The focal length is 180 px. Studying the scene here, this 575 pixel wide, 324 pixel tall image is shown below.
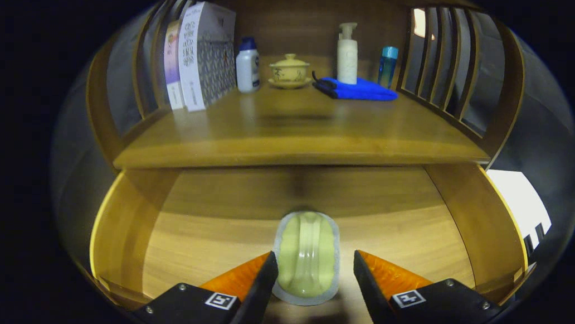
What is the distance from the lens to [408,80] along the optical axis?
35.7 cm

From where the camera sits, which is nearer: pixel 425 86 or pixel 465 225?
pixel 465 225

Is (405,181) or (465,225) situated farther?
(405,181)

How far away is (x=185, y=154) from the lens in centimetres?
16.1

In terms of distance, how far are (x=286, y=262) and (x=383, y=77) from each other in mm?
424

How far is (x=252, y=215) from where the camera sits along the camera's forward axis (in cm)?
24.1

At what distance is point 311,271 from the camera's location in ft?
0.421

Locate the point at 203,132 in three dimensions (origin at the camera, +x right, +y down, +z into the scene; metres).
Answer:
(-0.100, -0.041, 0.197)

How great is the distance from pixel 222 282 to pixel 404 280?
0.113 m

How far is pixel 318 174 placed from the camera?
0.301m

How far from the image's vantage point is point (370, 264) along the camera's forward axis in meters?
0.101

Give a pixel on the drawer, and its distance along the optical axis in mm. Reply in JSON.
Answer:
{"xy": [185, 238], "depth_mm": 209}

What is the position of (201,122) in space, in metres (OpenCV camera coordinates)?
(-0.117, -0.062, 0.222)

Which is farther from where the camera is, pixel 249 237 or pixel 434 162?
pixel 249 237

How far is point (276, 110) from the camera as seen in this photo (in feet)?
0.795

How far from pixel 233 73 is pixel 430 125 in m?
0.403

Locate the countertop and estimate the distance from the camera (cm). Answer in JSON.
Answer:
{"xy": [297, 133], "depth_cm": 18.4}

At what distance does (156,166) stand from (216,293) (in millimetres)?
159

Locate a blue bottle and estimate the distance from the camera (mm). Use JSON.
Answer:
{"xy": [388, 66], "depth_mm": 295}

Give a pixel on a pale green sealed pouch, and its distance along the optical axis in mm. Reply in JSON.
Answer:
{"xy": [306, 258], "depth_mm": 139}

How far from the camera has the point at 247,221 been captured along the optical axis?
0.233 meters

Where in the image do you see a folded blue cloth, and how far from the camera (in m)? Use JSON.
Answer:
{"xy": [361, 89], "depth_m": 0.282}

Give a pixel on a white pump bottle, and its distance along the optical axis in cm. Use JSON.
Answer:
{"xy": [347, 54], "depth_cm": 29.9}
